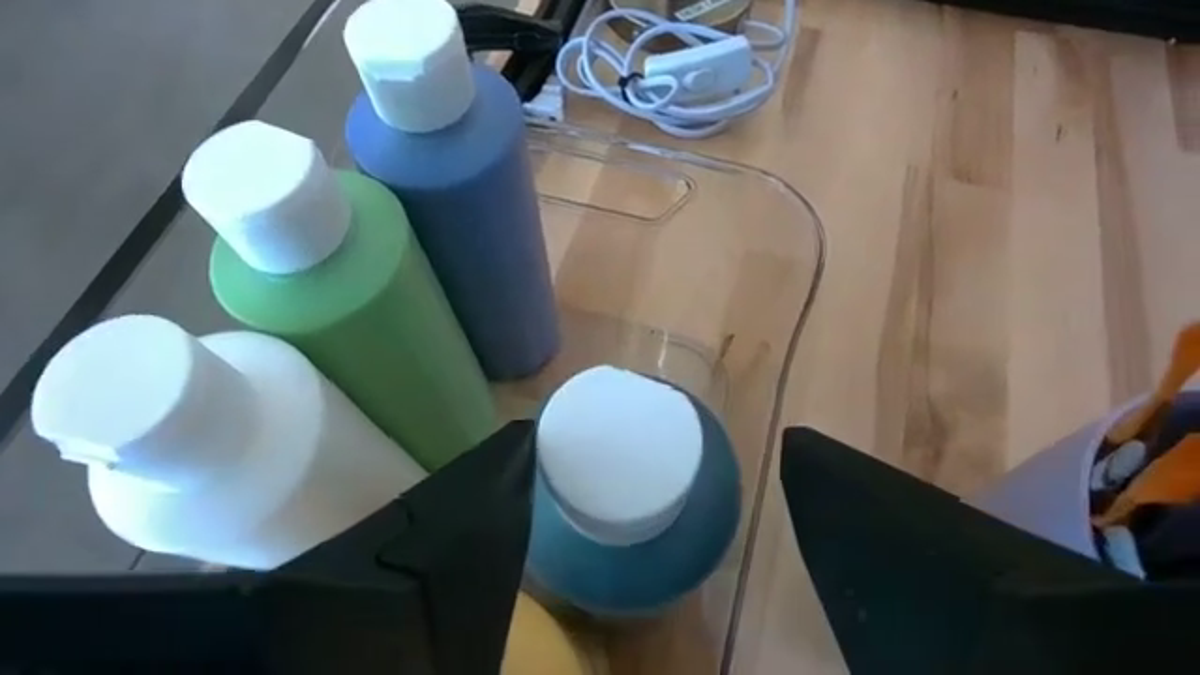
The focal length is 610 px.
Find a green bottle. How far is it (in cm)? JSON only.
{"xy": [323, 278], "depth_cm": 14.2}
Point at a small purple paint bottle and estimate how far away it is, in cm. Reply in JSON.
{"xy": [435, 122], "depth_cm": 15.6}
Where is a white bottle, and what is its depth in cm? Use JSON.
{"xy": [239, 460], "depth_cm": 12.1}
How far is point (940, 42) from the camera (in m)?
0.382
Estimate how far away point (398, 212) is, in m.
0.156
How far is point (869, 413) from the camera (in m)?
0.275
